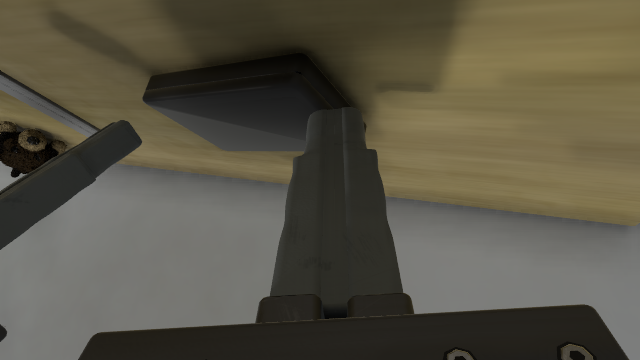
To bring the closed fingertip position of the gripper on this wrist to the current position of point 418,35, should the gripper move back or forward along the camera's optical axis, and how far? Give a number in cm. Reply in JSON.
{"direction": "back", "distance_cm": 2.0}

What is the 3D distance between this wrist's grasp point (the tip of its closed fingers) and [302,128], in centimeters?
4.6

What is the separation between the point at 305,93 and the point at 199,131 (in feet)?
0.346

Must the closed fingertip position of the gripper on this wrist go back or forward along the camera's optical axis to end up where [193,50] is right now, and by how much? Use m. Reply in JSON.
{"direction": "forward", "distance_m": 0.027}

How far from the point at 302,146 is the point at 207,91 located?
0.213 feet

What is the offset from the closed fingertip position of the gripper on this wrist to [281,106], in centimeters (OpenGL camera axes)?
(-2.5, 1.3, -2.3)

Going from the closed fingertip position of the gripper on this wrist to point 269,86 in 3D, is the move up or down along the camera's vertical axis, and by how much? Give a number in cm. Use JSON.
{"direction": "up", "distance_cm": 1.9}

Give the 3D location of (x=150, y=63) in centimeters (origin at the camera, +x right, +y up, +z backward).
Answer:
(-9.3, 6.4, -21.7)

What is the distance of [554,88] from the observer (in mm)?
159

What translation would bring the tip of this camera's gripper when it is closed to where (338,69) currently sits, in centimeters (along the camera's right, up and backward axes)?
(0.2, 2.8, -1.4)

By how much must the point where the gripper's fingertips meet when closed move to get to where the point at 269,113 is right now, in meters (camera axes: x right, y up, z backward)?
(-0.032, 0.011, -0.034)

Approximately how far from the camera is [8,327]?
46.9 centimetres

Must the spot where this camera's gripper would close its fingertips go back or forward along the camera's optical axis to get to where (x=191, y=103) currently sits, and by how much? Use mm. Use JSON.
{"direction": "forward", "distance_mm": 45}

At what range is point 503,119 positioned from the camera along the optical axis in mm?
190

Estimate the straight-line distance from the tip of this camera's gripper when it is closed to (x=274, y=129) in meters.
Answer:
0.063

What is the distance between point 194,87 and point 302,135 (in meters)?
0.061

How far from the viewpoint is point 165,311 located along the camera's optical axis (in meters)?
0.405

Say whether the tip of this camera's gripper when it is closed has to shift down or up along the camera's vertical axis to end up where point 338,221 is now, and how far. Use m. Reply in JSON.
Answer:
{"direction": "down", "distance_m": 0.033}

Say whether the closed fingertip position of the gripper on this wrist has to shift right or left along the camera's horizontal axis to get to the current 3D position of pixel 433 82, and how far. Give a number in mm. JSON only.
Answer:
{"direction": "right", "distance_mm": 43}

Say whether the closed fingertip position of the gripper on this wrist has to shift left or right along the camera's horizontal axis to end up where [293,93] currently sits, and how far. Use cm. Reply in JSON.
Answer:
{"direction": "left", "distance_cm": 1.9}
